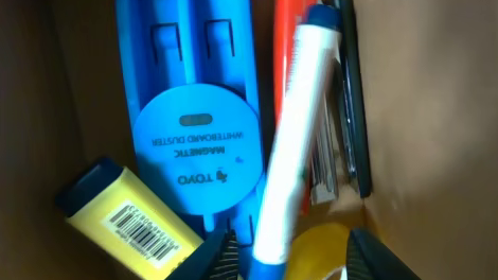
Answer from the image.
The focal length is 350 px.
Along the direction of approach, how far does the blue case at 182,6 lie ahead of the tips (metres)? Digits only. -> 0.070
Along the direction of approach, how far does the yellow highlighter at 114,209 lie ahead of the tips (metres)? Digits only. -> 0.024
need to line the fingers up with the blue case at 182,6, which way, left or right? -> left
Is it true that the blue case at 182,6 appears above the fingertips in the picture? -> yes
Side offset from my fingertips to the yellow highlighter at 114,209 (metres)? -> left by 0.060
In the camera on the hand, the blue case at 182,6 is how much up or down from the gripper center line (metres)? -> up by 0.058
